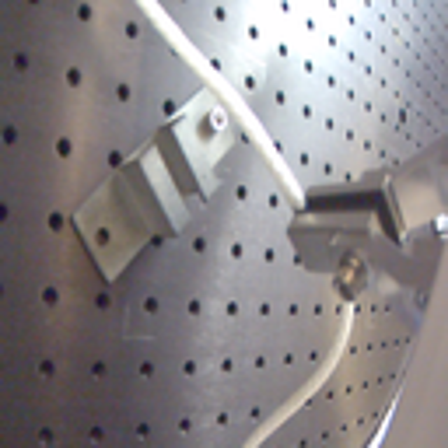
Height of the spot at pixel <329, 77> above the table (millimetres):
0
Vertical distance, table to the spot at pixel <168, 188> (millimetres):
28
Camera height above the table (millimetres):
163
